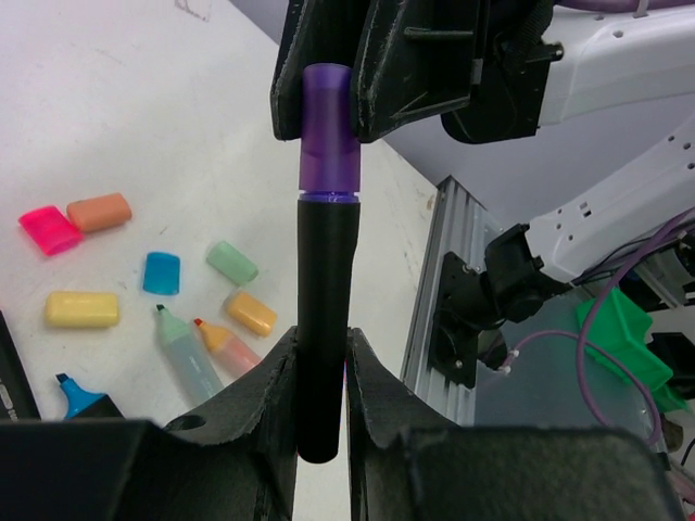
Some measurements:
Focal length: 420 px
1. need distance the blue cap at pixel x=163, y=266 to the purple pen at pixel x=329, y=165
My estimate is 0.271 metres.
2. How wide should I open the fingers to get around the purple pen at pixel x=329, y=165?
About 0.014 metres, judging by the image.
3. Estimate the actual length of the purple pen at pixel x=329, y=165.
Probably 0.109 metres.
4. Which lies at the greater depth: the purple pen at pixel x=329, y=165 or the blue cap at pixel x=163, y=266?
Farther: the blue cap
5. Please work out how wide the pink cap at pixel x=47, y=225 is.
0.034 metres, roughly.
